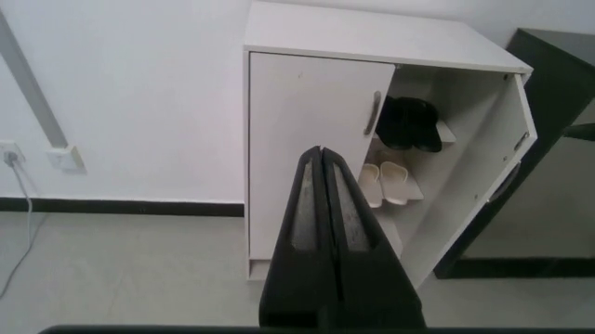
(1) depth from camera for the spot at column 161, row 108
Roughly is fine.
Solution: Roughly 80 cm from the viewpoint.
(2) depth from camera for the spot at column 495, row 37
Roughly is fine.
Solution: Roughly 73 cm from the viewpoint.
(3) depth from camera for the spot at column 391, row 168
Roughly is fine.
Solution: Roughly 86 cm from the viewpoint.
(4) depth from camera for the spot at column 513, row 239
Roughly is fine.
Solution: Roughly 90 cm from the viewpoint.
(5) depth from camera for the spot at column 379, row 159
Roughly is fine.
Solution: Roughly 90 cm from the viewpoint.
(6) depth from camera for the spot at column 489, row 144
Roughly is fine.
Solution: Roughly 60 cm from the viewpoint.
